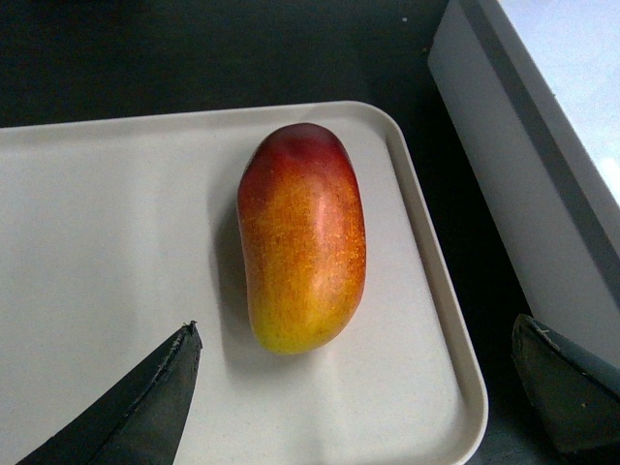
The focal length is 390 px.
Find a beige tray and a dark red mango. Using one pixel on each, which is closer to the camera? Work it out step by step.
Beige tray: at (98, 242), depth ~ 21.3 cm
Dark red mango: at (301, 238), depth ~ 16.1 cm
Depths: 16.1 < 21.3
Answer: dark red mango
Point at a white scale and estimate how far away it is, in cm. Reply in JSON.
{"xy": [543, 145], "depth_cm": 15.6}
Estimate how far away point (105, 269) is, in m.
0.207
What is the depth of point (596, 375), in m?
0.074
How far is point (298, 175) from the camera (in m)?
0.172
